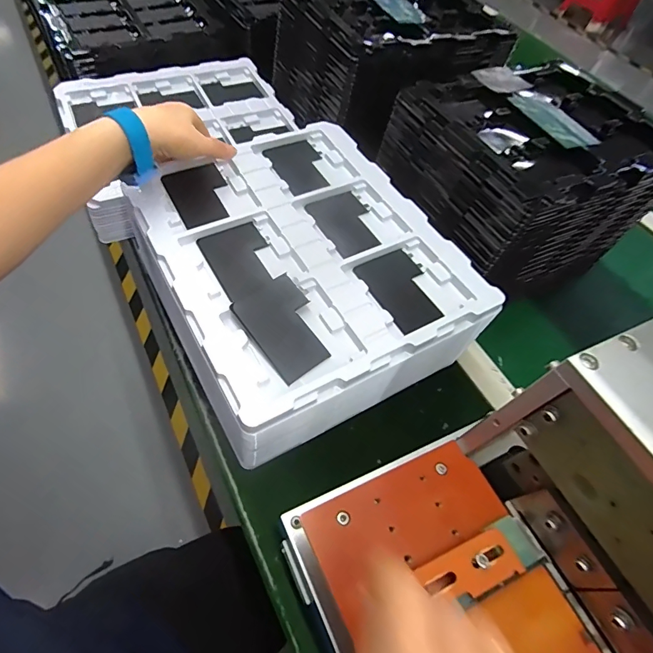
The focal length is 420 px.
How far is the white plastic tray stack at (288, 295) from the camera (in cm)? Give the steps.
Endpoints: (245, 142), (377, 403)
Actual size: about 32.2 cm
Size in pixels = sqrt((377 - 245)^2 + (403 - 142)^2) = 292 px
Distance = focal length * actual size / size in pixels = 420 * 32.2 / 292 = 46.3 cm
